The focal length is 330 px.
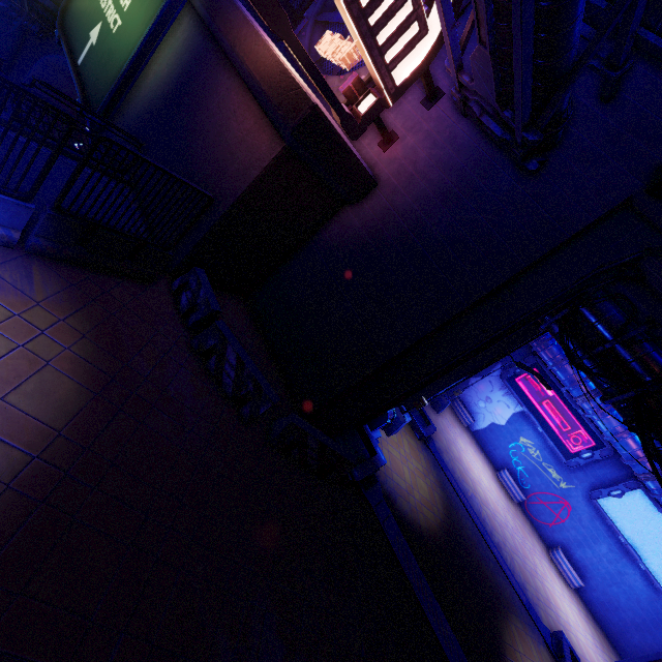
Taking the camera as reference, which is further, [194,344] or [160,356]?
[194,344]

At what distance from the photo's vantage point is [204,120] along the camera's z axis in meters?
9.16

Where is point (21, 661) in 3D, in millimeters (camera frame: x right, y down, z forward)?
(-3276, 3495, 3500)

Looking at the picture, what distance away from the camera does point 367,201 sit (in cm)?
975

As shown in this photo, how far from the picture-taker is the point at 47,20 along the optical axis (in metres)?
15.4

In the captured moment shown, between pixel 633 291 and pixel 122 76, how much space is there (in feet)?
52.9

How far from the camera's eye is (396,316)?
29.2ft

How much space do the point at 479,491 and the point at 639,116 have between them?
1838cm

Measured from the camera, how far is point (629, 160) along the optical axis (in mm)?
6805

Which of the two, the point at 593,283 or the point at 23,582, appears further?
the point at 593,283

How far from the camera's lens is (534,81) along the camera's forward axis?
5902 millimetres

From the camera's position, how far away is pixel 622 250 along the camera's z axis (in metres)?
7.05

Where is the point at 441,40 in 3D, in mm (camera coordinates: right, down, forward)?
(2513, -6619, 7551)

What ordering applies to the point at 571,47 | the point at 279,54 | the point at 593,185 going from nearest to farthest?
the point at 571,47, the point at 593,185, the point at 279,54

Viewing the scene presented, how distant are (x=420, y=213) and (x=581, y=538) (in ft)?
87.0

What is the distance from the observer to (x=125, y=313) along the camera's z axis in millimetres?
7258

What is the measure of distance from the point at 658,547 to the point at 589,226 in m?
24.6

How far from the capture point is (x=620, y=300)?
9969 mm

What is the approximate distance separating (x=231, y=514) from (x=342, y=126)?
9.08m

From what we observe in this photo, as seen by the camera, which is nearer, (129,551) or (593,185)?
(129,551)

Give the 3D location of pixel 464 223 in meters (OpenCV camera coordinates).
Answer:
(3.36, -2.68, 8.30)

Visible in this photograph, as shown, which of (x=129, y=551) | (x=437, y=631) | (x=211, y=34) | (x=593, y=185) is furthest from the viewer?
(x=211, y=34)

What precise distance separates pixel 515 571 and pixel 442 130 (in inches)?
757
